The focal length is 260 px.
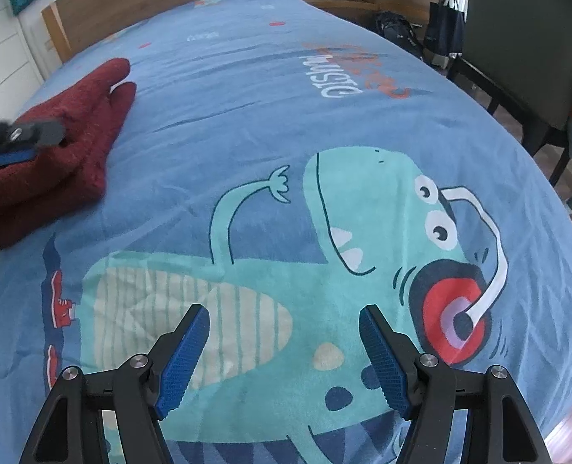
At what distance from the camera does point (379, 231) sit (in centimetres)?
15.1

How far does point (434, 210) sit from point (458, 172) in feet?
0.181

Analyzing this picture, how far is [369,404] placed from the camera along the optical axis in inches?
4.01

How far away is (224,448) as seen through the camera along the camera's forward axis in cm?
9.5

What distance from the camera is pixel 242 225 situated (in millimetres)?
156

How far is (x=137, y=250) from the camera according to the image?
0.152 meters

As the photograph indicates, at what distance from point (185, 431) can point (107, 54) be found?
1.038 m

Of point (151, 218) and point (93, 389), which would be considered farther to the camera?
point (151, 218)

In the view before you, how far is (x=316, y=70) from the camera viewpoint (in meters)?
0.272

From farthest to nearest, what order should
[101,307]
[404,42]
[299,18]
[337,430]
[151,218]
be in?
[404,42] > [299,18] > [151,218] > [101,307] > [337,430]

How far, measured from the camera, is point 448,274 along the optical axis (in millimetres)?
133

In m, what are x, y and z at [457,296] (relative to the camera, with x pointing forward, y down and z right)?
(0.125, 0.037, 0.100)

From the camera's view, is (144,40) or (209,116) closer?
(209,116)

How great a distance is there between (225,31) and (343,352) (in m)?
0.625

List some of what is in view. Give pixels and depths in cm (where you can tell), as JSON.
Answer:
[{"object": "dark chair", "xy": [522, 36]}, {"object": "sheet", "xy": [248, 98], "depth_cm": 23.9}, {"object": "wooden headboard", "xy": [156, 6]}]

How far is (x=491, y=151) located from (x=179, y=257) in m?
0.291

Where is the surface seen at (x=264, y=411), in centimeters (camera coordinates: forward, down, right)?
(10.5, 8.8, -1.1)

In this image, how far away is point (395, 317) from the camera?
12.4 centimetres
